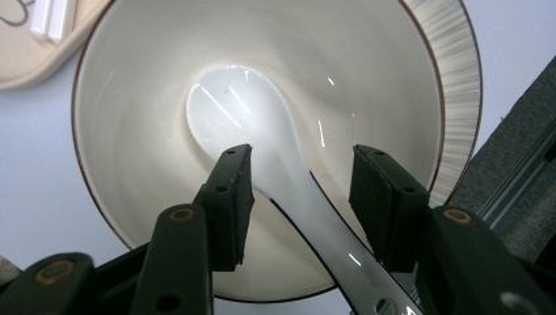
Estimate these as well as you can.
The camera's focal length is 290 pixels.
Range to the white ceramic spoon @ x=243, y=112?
Approximately 15.2 centimeters.
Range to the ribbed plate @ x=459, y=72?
Approximately 14.8 centimeters.
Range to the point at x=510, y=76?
Approximately 18.6 centimeters.
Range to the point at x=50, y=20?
Approximately 13.9 centimeters.
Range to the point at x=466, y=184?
Approximately 89.2 centimeters.
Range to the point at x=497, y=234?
Approximately 91.3 centimeters.
